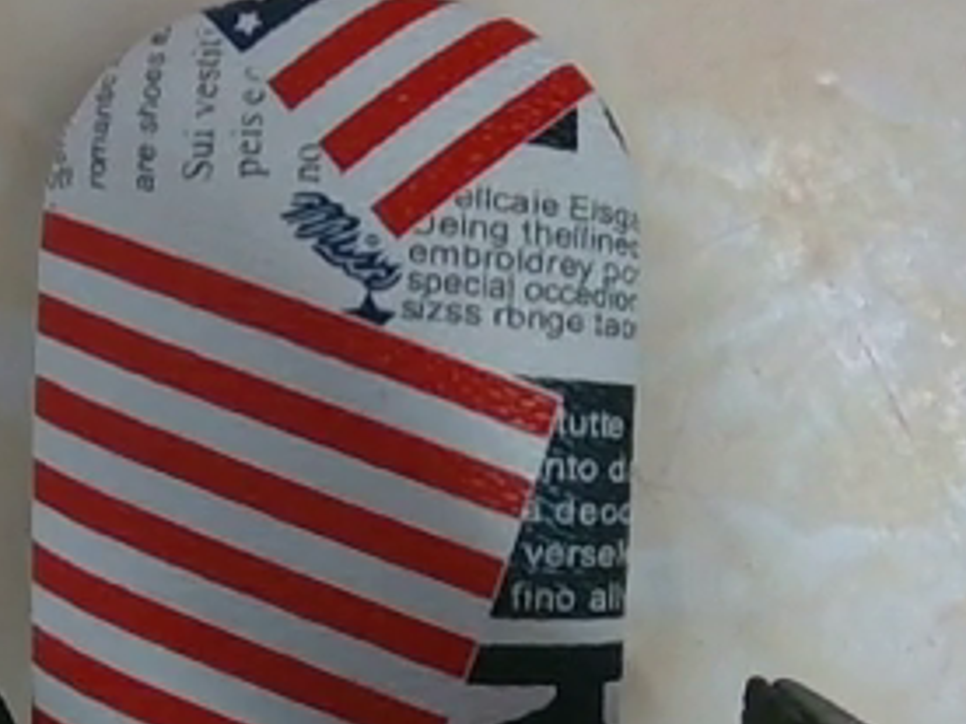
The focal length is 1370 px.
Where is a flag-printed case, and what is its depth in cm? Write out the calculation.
Pixel: (334, 358)
Opposite edges: (35, 677), (616, 699)
Apparent size = √((616 - 35)² + (699 - 677)²) = 581 px
Real size ≈ 5.7 cm
Depth = focal length × real size / apparent size = 1370 × 5.7 / 581 = 13.4 cm
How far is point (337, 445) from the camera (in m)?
0.126
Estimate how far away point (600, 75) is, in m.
0.157
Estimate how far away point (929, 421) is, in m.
0.166
